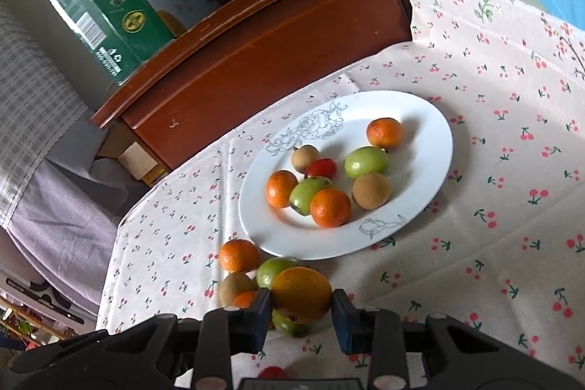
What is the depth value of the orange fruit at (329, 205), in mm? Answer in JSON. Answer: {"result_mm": 212}
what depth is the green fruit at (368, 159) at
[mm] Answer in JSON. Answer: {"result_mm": 222}
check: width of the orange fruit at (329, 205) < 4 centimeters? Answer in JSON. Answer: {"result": true}
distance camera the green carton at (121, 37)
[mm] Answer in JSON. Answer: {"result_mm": 283}
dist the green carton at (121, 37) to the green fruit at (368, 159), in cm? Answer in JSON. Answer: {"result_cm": 34.4}
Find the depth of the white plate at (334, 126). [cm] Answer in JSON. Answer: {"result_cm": 31.0}
